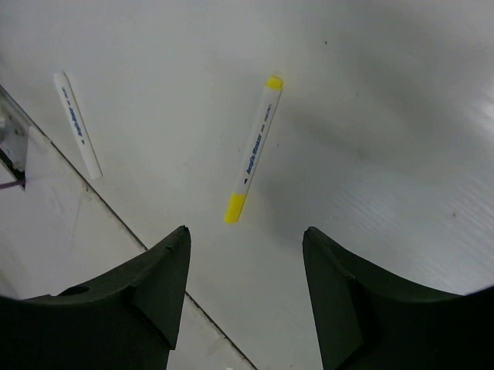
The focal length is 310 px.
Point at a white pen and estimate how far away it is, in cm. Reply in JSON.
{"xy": [273, 86], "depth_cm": 20.7}
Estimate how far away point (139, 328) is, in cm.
7.9
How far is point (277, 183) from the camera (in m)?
0.230
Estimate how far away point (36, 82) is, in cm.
36.6
